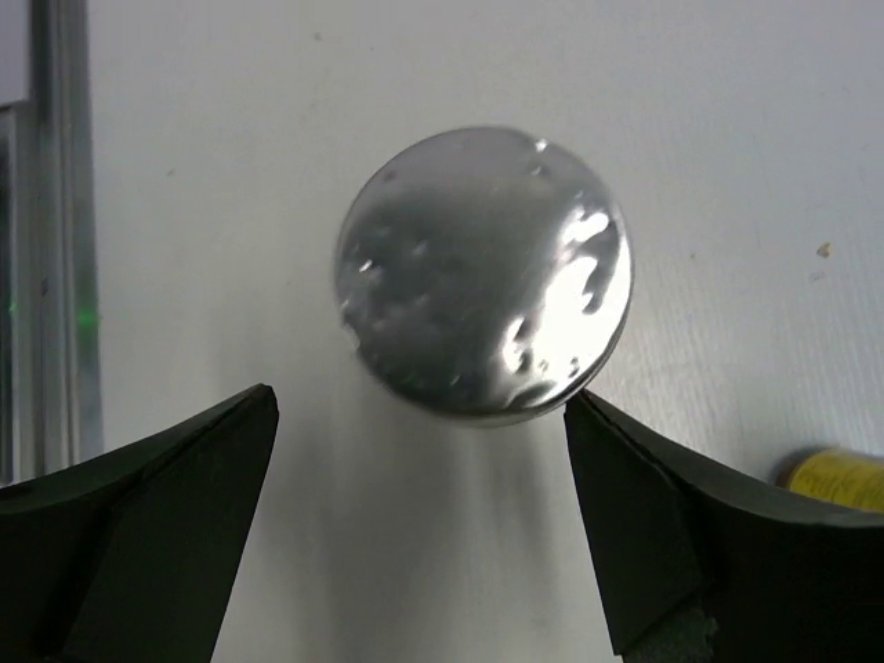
Query: Please report the left/right offset of the tiny yellow dark-capped bottle from the gripper. Give it in inches. Reply in plain English.
Result: Estimate: 5.6 inches right.
Query: How far into the scene is the tiny yellow dark-capped bottle, counting from the camera, in inches? Reply in plain English.
Result: Around 7.3 inches.
